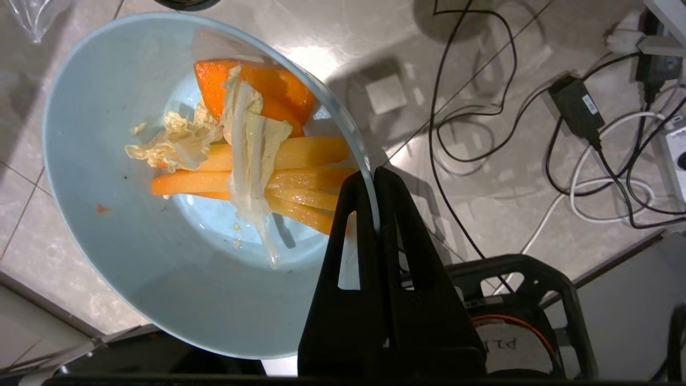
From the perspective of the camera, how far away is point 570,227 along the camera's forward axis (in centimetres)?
76.6

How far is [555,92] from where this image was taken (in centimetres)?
62.7

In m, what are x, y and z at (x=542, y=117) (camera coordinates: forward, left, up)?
(0.670, -0.385, 0.150)

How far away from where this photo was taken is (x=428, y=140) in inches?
27.99

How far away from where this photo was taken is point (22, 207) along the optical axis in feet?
2.866

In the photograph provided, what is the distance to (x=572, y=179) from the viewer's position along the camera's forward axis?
0.719 meters

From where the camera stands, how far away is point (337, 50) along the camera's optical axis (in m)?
0.658

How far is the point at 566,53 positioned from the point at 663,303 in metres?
0.511

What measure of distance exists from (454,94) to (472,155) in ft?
0.437

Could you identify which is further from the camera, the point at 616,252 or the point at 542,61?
the point at 616,252

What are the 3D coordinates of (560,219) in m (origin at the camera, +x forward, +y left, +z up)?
(0.760, -0.478, -0.056)

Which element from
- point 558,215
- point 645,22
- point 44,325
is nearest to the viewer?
point 645,22

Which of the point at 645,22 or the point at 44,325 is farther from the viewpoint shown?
the point at 44,325

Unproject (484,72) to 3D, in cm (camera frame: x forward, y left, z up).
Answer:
(64.7, -26.2, 23.0)

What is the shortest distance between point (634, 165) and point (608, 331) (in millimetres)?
339

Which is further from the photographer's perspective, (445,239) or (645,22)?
(445,239)

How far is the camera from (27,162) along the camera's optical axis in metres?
0.820

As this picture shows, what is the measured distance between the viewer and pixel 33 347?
88.3 cm

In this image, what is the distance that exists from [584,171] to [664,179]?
0.534ft

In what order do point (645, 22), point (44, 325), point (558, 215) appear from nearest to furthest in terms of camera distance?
point (645, 22) → point (558, 215) → point (44, 325)

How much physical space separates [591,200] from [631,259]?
0.171 meters

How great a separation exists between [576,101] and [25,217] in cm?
129.9

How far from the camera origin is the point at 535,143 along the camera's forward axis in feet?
2.276
